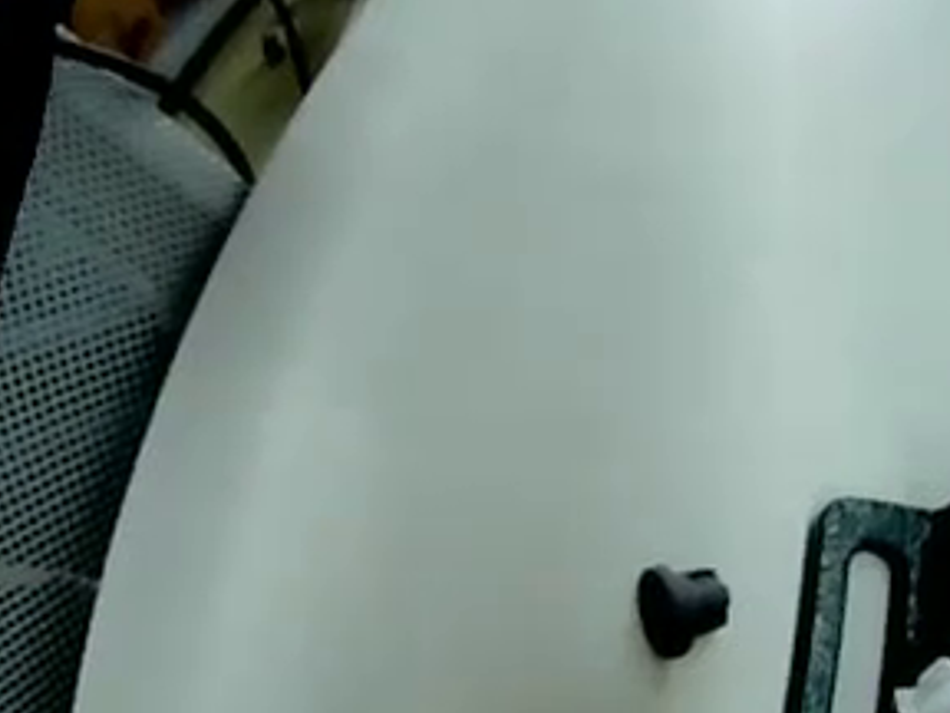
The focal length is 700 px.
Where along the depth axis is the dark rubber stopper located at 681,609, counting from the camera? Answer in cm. 13.2
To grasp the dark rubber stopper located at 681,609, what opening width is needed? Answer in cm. 1.7
